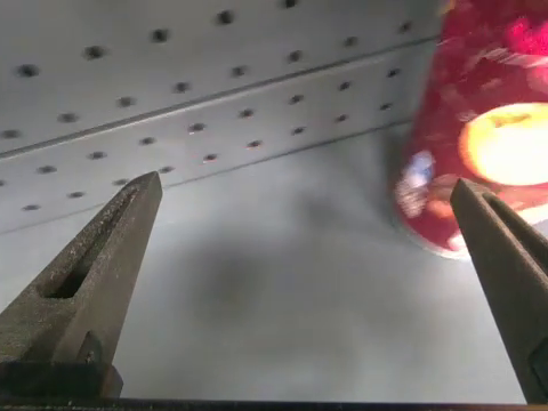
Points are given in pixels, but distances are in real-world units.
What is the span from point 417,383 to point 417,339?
1.8 centimetres

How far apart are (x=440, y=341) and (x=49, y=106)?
19.3cm

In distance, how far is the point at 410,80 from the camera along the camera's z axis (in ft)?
0.626

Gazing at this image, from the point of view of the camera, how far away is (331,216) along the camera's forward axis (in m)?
0.197

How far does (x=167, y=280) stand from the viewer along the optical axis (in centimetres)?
18.7

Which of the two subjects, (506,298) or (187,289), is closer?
(506,298)

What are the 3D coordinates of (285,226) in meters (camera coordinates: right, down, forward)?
(0.006, 0.011, 0.196)

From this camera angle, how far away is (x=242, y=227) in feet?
0.647

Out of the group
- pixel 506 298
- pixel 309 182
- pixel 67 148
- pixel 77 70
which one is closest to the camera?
pixel 506 298

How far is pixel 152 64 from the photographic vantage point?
0.145 meters

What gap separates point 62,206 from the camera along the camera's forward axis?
0.662 ft

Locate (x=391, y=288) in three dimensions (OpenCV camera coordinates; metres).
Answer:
(0.056, 0.039, 0.177)

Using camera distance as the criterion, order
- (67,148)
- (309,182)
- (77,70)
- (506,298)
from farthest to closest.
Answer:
1. (309,182)
2. (67,148)
3. (77,70)
4. (506,298)

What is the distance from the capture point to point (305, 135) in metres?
0.207

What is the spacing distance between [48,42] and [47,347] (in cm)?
10.8

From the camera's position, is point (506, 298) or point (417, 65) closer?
point (506, 298)

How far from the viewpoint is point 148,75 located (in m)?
0.149

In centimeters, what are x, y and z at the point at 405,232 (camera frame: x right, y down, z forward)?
(6.8, 1.4, 19.0)

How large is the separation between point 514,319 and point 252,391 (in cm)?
10.8

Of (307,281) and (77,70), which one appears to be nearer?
(77,70)

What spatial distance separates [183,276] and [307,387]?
7.9cm

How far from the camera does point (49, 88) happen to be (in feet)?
0.466

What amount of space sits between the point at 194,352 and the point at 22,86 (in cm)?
12.8
